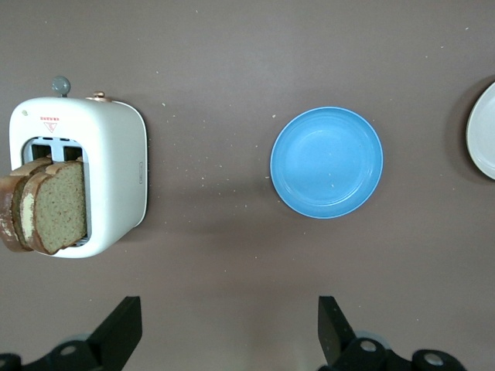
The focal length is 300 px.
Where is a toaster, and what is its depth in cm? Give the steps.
Pixel: (98, 129)
Edge pixels: (56, 97), (121, 237)
Size in the image = √((121 − 56)² + (237 − 97)²) = 154 px
Real size ≈ 21.5 cm
Distance from the camera = focal length × real size / size in the image = 300 × 21.5 / 154 = 41.9 cm
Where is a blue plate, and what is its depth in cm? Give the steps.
Pixel: (327, 154)
Edge pixels: (271, 162), (382, 162)
Size in the image = 382 − 271 = 111 px
Real size ≈ 19.7 cm
Distance from the camera = focal length × real size / size in the image = 300 × 19.7 / 111 = 53.2 cm
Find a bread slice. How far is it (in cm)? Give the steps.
Pixel: (54, 200)
Edge pixels: (50, 165), (55, 252)
Size in the image = √((55 − 50)² + (252 − 165)²) = 87 px
Real size ≈ 10.9 cm
Distance from the camera = focal length × real size / size in the image = 300 × 10.9 / 87 = 37.6 cm
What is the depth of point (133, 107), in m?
0.520
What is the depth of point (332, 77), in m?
0.520
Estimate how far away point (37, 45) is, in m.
0.512
